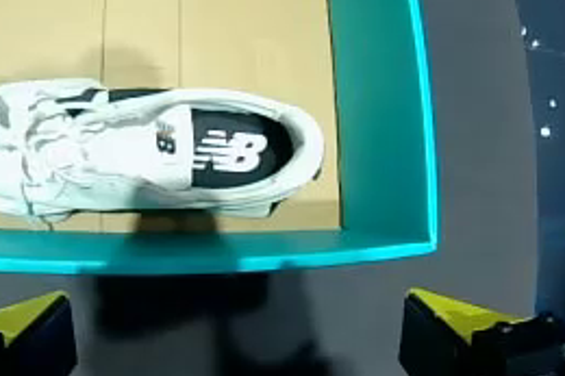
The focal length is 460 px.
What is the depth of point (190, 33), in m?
0.397
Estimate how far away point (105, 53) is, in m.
0.379
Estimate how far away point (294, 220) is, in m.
0.398
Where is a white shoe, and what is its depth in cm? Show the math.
Location: (122, 155)
Edges: (123, 211), (129, 94)
Size in the image = sqrt((129 - 123)^2 + (211 - 94)^2) = 117 px
Physical size: about 7.5 cm
Depth = focal length * physical size / size in the image = 460 * 7.5 / 117 = 29.5 cm
